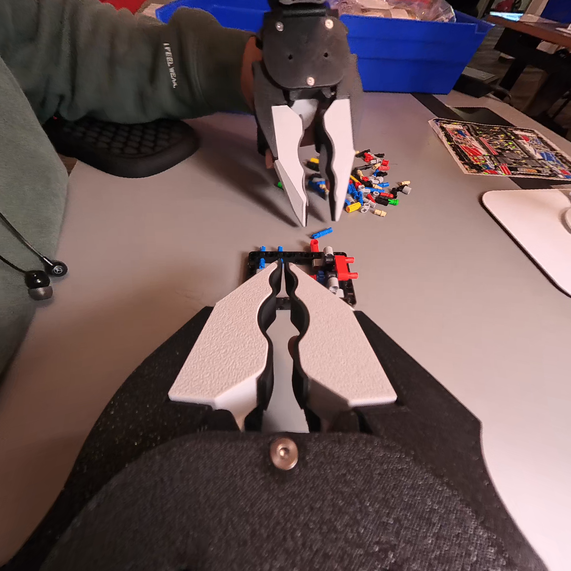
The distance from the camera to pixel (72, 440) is 5.4 inches.
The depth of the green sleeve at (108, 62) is 10.1 inches.
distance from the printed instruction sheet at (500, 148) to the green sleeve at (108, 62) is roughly 21.5 inches
